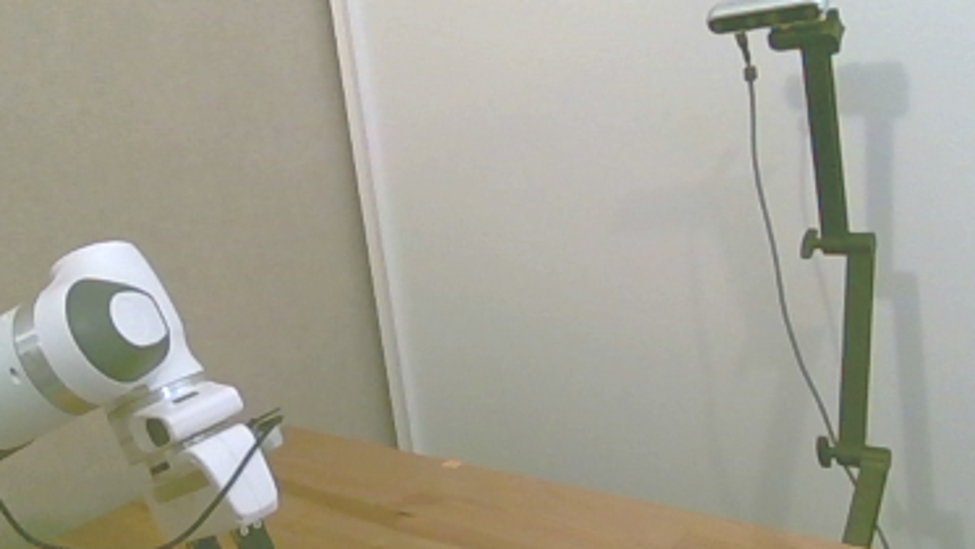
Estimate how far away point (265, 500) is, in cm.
77.7
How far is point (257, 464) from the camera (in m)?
0.783
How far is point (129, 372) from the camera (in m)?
0.750
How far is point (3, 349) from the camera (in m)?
0.735
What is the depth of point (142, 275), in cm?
84.0
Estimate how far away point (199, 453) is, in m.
0.769
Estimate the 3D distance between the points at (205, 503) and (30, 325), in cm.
19.3
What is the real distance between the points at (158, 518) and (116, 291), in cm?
25.3
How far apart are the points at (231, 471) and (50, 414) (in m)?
0.137
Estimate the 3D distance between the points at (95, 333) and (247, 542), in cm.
20.2
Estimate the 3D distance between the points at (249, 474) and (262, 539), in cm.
6.5
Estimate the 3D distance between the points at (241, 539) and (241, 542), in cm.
0.3
